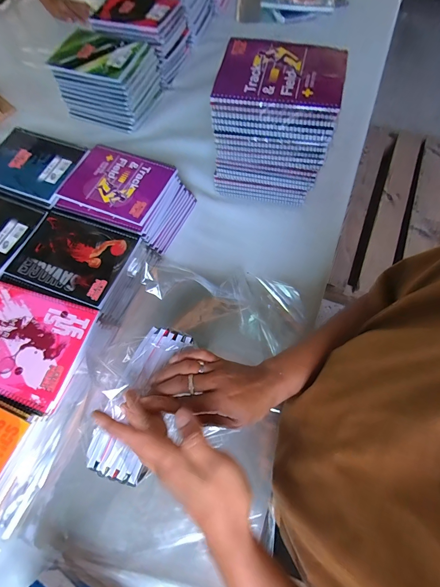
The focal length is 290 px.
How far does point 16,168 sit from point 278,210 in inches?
21.80

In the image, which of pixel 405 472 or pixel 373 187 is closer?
pixel 405 472

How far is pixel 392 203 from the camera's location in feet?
4.418

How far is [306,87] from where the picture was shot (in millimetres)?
444

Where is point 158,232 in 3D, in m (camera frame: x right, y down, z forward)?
(-0.119, -0.119, 0.587)

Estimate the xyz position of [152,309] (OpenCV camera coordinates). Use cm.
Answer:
(-12.7, 3.3, 55.9)

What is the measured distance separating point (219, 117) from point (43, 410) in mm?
527

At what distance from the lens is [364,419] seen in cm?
22.3

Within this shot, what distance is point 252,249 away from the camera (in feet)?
2.098

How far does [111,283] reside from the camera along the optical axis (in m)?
0.507

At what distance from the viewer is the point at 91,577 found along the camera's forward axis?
0.393m

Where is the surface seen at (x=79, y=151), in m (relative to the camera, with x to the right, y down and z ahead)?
(-0.297, -0.299, 0.648)

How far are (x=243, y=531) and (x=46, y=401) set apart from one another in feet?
1.143

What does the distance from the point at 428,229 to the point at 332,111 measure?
1128mm

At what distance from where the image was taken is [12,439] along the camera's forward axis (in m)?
0.410

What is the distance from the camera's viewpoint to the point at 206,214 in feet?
2.111

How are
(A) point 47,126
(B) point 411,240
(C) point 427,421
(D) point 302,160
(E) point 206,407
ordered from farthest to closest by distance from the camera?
(B) point 411,240, (A) point 47,126, (D) point 302,160, (E) point 206,407, (C) point 427,421

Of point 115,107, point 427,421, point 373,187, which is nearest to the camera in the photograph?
point 427,421

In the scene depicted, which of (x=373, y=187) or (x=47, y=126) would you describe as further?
(x=373, y=187)

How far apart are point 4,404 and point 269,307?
1.460 ft

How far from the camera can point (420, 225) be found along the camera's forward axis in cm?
129.6

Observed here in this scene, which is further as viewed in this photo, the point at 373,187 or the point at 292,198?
the point at 373,187

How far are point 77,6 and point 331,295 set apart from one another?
1.380 metres
